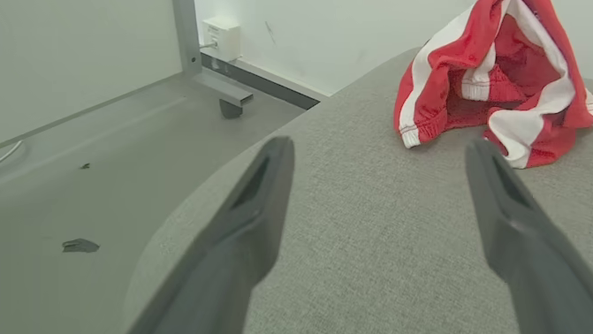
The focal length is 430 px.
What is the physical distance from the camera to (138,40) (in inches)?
35.54

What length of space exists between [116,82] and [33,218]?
11.77 inches

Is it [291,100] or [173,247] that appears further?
[291,100]

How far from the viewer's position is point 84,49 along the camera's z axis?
0.832m

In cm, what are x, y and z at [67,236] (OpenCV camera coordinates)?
(-34.8, 10.5, 72.2)

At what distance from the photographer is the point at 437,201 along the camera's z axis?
0.295 m

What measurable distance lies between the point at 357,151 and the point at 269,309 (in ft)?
0.489

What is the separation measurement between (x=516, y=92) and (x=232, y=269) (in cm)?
33.2

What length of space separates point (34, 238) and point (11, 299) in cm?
11.7

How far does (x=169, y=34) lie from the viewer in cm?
94.7

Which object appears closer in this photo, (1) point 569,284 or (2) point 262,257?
(1) point 569,284

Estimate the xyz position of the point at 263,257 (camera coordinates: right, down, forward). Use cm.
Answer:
(-0.6, 1.8, 8.9)

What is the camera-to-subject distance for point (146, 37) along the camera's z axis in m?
0.915

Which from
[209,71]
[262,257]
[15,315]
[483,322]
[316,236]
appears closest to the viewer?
[262,257]

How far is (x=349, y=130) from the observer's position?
1.238ft

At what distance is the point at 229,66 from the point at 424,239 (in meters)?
0.934

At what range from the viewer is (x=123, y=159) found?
0.891 m

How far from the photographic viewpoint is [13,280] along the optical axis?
25.64 inches

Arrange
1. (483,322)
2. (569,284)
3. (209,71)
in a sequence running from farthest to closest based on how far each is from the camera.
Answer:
(209,71)
(483,322)
(569,284)

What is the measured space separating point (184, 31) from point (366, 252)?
826 millimetres

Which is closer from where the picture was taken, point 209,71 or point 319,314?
point 319,314

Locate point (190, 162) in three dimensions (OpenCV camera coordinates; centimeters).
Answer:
(-20.3, -1.1, 88.3)

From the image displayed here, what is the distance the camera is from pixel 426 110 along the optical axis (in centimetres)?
31.7
